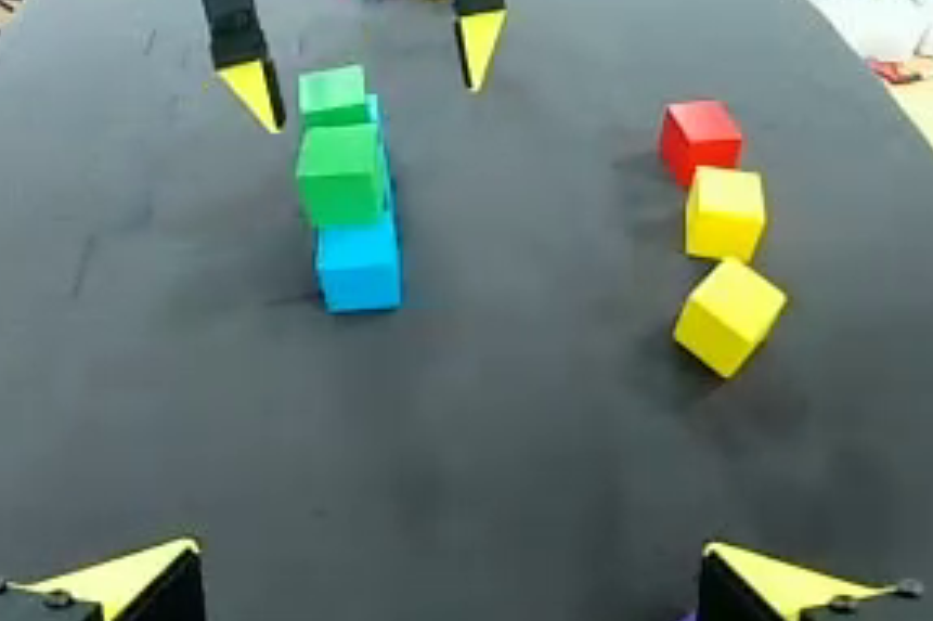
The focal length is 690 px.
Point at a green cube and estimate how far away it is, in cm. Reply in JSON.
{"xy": [339, 167], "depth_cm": 25.8}
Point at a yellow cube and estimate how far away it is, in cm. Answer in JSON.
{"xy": [729, 313], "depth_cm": 24.6}
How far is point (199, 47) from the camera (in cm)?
43.3
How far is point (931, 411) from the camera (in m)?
0.244
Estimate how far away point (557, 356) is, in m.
0.274
